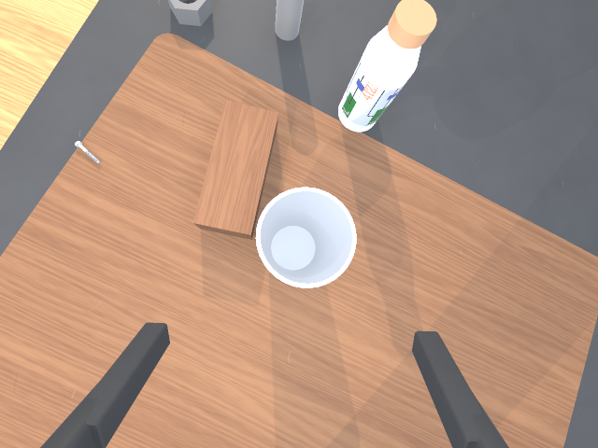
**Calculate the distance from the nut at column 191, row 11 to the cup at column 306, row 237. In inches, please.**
10.2

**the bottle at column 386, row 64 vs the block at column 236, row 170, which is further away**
block

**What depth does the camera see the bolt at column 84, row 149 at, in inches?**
11.5

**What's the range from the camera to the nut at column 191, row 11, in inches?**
12.4

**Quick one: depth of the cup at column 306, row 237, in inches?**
12.0

